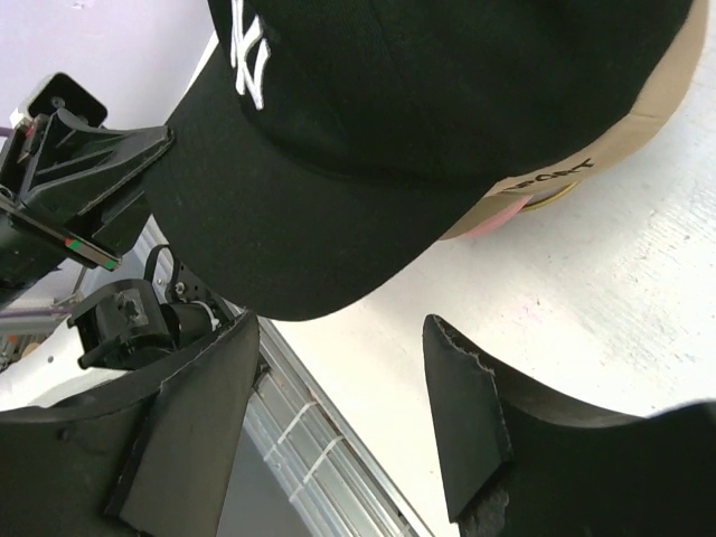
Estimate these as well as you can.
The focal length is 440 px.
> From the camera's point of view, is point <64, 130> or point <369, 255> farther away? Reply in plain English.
When point <369, 255> and point <64, 130> are compared by camera distance, the farther is point <64, 130>.
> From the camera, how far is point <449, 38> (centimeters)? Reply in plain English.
The camera sees point <449, 38> at a depth of 12.6 cm.
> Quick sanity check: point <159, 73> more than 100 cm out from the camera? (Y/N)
N
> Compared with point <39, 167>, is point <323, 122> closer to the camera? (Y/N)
Y
